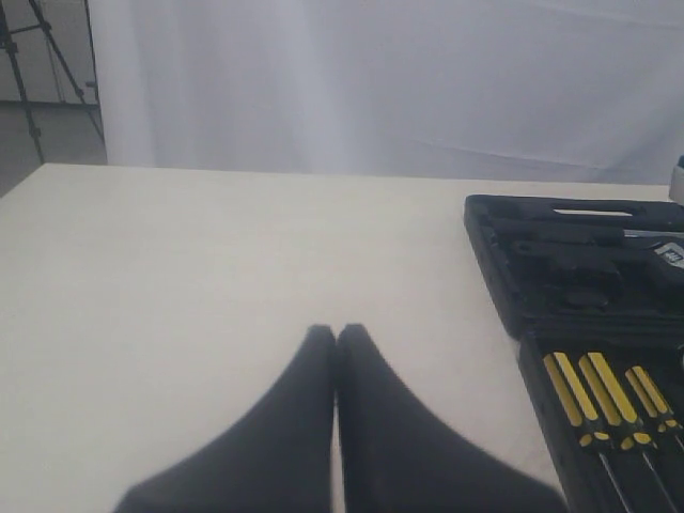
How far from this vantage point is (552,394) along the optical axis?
335 mm

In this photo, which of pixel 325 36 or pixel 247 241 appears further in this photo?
pixel 325 36

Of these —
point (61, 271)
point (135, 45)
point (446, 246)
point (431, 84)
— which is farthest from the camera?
point (431, 84)

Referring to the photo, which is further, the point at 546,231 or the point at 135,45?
the point at 135,45

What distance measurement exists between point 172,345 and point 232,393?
0.229ft

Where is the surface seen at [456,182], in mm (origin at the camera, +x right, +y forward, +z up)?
(153, 687, 66)

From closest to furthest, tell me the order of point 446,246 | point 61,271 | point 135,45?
point 61,271 → point 446,246 → point 135,45

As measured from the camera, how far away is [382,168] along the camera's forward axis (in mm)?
1045

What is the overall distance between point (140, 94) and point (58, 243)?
457 millimetres

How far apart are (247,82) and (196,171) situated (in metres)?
0.320

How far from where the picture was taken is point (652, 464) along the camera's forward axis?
0.304 meters

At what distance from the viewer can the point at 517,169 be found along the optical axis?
1094 millimetres

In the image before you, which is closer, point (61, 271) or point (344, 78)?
point (61, 271)

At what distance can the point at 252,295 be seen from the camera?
1.488 feet

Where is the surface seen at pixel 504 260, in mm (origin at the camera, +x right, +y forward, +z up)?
(147, 469, -24)

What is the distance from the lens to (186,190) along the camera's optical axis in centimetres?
62.0

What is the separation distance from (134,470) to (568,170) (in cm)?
102.3

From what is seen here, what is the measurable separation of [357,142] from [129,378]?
2.384 feet

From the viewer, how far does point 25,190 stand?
59.8 cm

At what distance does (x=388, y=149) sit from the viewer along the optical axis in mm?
1034

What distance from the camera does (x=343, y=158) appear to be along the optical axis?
3.336 ft

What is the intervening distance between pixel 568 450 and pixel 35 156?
263.3 cm

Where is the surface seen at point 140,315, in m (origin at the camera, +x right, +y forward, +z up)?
(-0.159, 0.423, -0.066)
